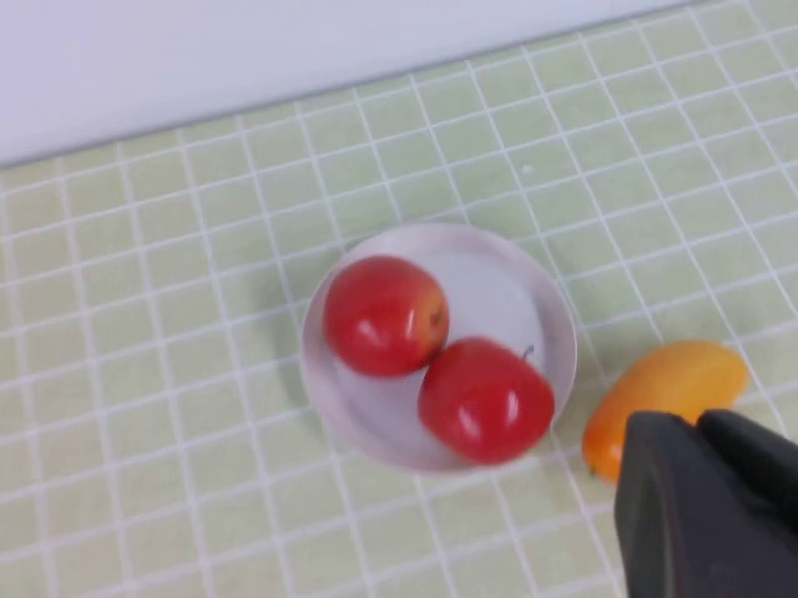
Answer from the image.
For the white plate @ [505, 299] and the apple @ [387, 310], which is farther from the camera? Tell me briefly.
The white plate is farther.
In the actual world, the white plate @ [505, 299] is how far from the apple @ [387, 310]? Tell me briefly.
roughly 11.5 cm
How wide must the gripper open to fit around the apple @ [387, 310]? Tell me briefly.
The apple @ [387, 310]: about 8.1 cm.
